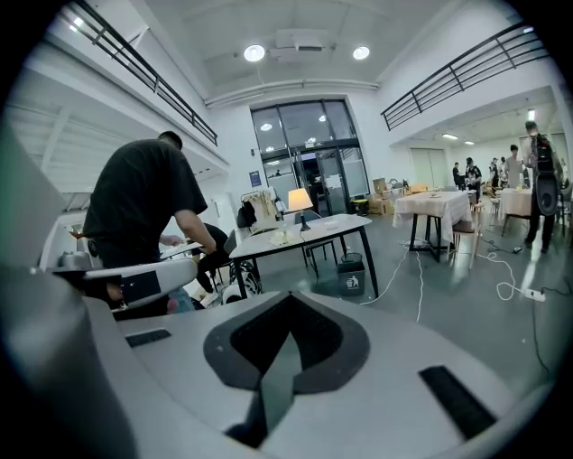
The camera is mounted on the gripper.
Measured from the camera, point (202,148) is 2.37 metres away.
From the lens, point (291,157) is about 4.05 metres away.
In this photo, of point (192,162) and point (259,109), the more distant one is point (259,109).
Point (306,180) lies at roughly 4.02 metres from the camera.
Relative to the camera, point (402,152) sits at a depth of 3.65 metres.
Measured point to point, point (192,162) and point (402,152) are 6.53 metres apart.
